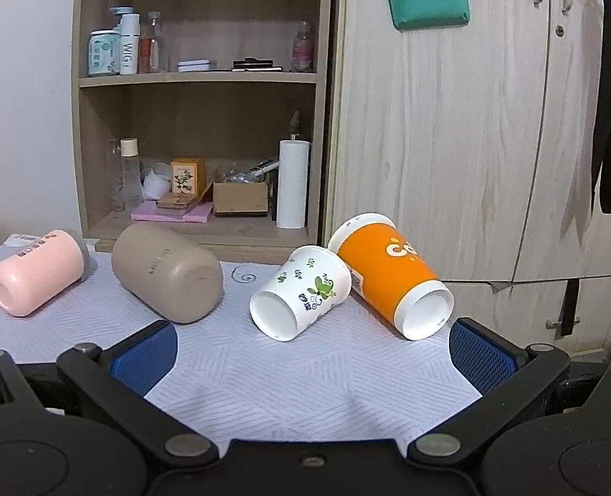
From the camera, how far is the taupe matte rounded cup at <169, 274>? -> 352 millimetres
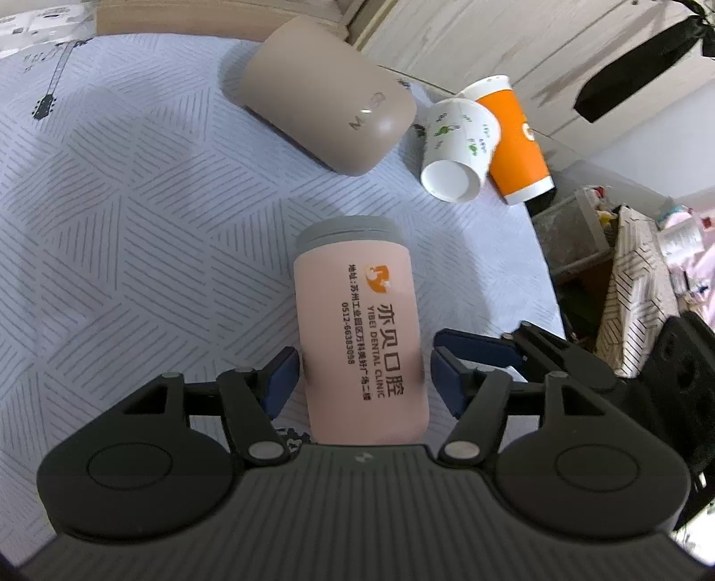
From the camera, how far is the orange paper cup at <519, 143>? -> 300 millimetres
